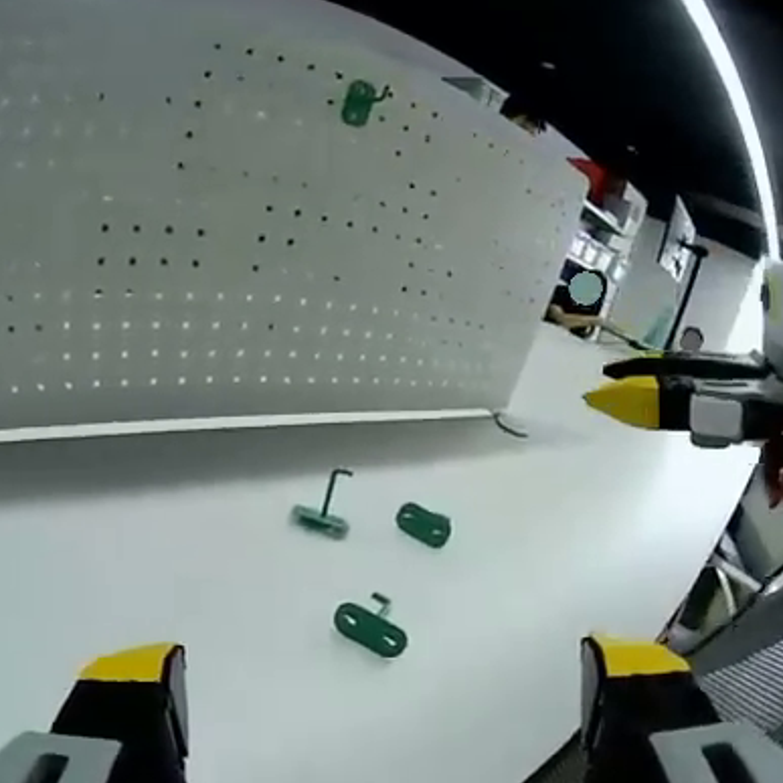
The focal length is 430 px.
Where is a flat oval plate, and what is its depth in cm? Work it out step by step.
Pixel: (423, 527)
Opposite edges: (397, 511), (448, 536)
Size in the image = √((448 - 397)² + (536 - 511)²) = 57 px
Real size ≈ 4.4 cm
Depth = focal length · real size / size in the image = 430 · 4.4 / 57 = 33.2 cm
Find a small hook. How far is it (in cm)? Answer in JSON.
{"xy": [371, 628], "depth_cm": 22.8}
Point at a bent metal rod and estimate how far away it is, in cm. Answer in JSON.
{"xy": [324, 512], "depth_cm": 31.4}
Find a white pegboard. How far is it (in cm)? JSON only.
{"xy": [235, 229], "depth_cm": 29.6}
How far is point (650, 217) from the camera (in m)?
3.89
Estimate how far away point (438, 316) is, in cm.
45.4
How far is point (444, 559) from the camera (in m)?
0.32
